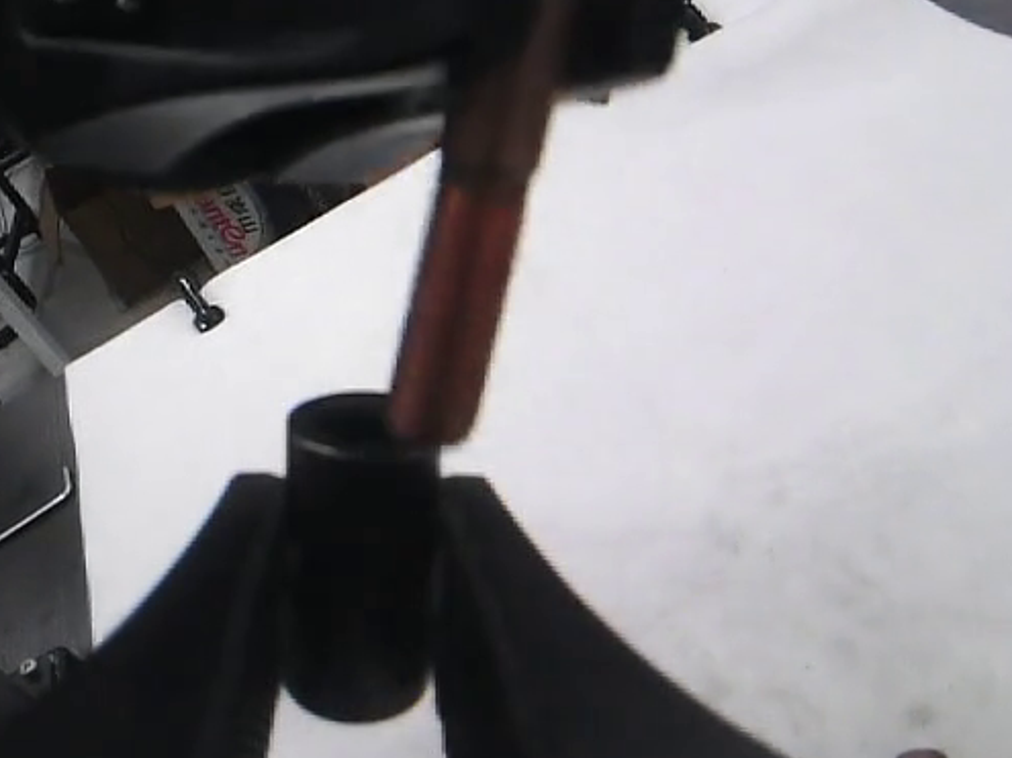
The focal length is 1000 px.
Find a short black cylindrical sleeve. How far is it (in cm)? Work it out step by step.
Location: (358, 558)
Edge pixels: (361, 393), (361, 722)
Span in the image = 722 − 393 = 329 px
True span ≈ 3.6 cm
Depth = focal length × true span / span in the image = 1000 × 3.6 / 329 = 10.9 cm
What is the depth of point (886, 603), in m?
0.36
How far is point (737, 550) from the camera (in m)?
0.40
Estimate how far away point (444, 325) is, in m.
0.09
